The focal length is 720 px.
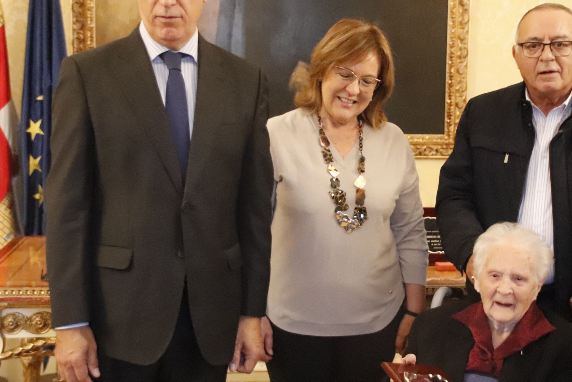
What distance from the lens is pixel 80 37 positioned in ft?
13.3

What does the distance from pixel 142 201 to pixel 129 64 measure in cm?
37

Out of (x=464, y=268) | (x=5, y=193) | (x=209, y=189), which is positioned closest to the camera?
(x=209, y=189)

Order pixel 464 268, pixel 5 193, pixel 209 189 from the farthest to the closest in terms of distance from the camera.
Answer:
pixel 5 193, pixel 464 268, pixel 209 189

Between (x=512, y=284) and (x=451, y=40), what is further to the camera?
(x=451, y=40)

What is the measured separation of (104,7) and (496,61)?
2.31m

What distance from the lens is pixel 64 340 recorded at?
184 cm

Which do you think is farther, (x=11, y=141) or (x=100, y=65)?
(x=11, y=141)

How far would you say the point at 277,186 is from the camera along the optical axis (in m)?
2.50

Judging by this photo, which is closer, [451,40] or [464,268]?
[464,268]

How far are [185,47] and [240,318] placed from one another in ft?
2.49

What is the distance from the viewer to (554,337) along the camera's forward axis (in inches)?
81.7

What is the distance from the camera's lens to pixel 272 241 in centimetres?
257

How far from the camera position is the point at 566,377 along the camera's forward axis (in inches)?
80.7

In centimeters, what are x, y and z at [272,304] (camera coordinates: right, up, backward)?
(-4, -39, -248)

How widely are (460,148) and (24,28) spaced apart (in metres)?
2.66

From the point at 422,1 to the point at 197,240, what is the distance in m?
2.80

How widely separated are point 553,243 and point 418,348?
1.91ft

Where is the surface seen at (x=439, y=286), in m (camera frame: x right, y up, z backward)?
(0.68, -0.42, -3.14)

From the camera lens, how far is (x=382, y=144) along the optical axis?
8.39ft

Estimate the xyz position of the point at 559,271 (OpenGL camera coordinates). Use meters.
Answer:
(0.90, -0.27, -2.33)

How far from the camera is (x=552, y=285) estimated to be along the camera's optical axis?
2.37 metres

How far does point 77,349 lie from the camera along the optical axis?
72.1 inches
